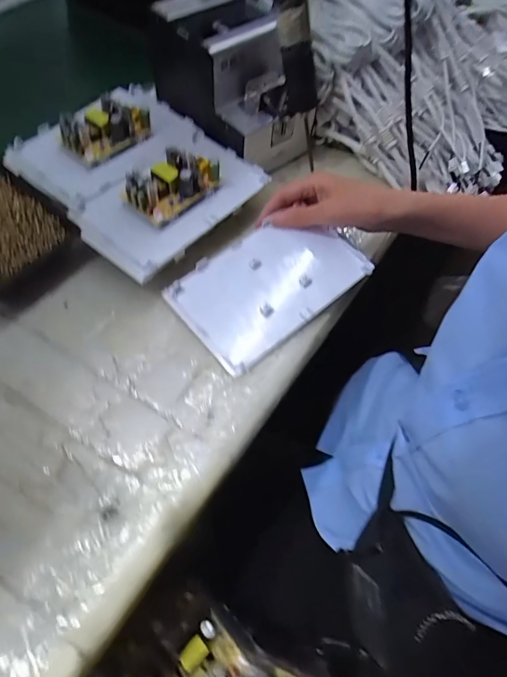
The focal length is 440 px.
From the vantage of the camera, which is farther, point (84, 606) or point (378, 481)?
point (378, 481)

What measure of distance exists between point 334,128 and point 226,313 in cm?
31.5

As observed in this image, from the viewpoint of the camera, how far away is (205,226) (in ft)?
1.524

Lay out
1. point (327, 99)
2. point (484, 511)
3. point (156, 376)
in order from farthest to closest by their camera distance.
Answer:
1. point (327, 99)
2. point (156, 376)
3. point (484, 511)

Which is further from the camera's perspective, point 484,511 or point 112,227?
point 112,227

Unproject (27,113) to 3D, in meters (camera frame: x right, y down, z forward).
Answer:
(-0.486, -0.483, 0.938)

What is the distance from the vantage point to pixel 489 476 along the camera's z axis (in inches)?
9.89

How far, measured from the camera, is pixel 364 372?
1.946ft

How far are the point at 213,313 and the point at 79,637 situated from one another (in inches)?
11.36

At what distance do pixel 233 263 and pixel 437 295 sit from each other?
503mm

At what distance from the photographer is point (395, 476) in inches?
16.66

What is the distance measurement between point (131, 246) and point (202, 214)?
8.7 centimetres

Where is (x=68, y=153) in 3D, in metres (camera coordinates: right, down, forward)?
(-0.205, -0.205, 0.486)

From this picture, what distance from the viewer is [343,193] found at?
460mm

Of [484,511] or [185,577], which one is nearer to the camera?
[484,511]

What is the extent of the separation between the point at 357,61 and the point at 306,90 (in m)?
0.069

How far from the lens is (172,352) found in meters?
0.436

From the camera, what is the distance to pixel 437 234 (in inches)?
18.70

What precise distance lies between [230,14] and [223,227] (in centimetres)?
27.2

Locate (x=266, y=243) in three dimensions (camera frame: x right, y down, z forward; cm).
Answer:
(1.4, -10.4, 48.2)

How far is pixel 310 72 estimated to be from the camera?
1.630ft

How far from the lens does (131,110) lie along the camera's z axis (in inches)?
20.12

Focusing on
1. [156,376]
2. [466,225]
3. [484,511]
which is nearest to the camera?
[484,511]
